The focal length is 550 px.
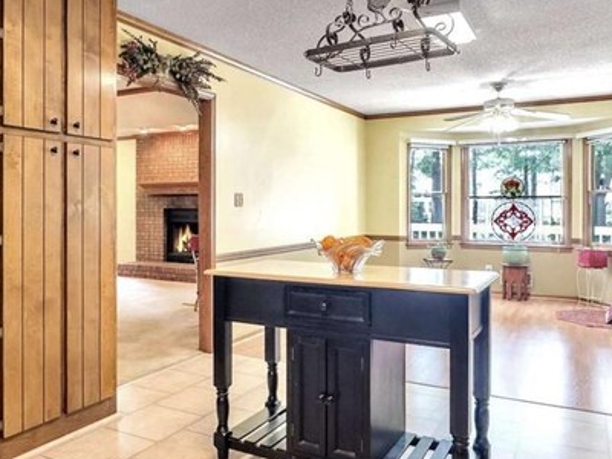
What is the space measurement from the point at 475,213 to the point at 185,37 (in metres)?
5.20

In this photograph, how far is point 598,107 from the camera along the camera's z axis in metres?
6.67

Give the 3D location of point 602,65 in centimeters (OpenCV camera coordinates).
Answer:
(267, -150, 518)

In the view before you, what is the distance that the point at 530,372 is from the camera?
4201 mm

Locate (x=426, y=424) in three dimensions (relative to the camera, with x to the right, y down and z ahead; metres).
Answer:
(0.66, 1.07, 3.16)

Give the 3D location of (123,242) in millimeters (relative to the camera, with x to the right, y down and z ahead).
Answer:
(-3317, 230, 9829)

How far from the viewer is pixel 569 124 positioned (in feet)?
23.5

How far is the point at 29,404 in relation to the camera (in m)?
2.68

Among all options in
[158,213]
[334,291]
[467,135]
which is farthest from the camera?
[158,213]

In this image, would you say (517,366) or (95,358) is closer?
(95,358)

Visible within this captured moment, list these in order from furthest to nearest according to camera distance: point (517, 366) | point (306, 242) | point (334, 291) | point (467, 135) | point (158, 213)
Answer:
point (158, 213) → point (467, 135) → point (306, 242) → point (517, 366) → point (334, 291)

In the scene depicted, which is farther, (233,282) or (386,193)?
(386,193)

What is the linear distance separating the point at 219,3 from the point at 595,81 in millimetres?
4244

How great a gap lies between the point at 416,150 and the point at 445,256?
161cm

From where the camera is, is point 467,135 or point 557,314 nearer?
point 557,314

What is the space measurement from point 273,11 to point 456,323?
2.47m

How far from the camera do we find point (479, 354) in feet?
8.67

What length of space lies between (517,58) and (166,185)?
19.7 feet

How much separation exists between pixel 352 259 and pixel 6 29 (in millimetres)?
1952

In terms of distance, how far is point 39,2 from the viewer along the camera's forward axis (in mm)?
2657

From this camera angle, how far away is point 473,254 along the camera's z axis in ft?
25.9

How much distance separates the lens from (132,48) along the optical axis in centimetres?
359

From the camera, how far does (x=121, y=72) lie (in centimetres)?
364
